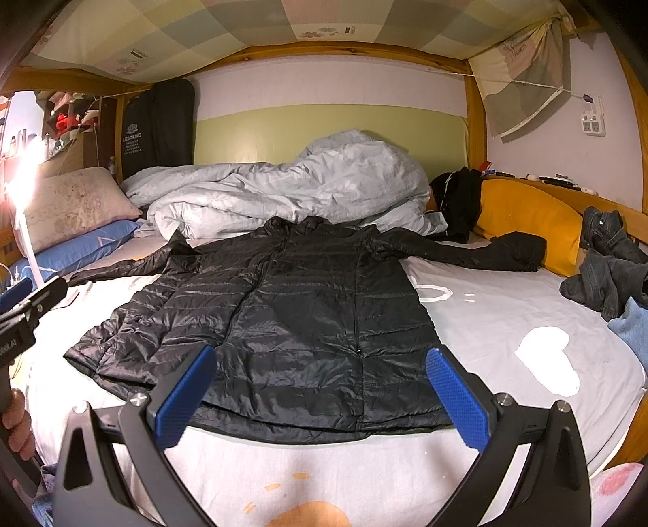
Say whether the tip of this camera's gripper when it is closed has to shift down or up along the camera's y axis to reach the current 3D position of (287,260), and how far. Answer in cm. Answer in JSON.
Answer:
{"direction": "up", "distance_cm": 6.6}

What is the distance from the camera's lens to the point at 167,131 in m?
0.97

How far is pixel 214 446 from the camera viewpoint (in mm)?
175

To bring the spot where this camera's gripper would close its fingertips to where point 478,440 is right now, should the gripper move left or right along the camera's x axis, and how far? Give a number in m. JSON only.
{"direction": "right", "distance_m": 0.048}

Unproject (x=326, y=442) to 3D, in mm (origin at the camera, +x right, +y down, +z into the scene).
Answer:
(4, 149, 184)

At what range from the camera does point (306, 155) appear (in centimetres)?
106.7

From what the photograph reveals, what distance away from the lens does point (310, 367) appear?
0.25 m

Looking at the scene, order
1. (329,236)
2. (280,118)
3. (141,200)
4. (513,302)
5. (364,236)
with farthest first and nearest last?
(280,118), (141,200), (329,236), (364,236), (513,302)

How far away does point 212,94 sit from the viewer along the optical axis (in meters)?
0.95

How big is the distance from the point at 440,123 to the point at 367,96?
1.326ft

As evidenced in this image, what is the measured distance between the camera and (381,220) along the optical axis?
79.2 cm

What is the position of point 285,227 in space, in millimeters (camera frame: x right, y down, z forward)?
(-117, -148, 778)

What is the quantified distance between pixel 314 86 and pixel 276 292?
1094 millimetres

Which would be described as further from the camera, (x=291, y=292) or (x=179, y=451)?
(x=291, y=292)

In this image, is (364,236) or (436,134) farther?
(436,134)

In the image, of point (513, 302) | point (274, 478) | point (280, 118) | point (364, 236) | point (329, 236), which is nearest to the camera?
point (274, 478)

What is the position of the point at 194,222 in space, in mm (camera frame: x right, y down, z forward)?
(-458, -183, 795)

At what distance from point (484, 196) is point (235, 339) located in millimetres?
955

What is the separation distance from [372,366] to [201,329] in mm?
233

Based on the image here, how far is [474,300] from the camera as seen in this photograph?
0.38 meters

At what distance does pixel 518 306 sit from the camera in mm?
341

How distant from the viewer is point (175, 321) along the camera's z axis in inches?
13.41

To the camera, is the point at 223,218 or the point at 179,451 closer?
the point at 179,451

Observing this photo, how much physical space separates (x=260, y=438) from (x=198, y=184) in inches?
37.34

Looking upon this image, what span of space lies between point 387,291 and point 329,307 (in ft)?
0.37

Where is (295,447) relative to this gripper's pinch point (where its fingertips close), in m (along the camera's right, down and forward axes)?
(-0.025, 0.118, 0.053)

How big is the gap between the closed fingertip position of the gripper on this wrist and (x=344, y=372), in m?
0.13
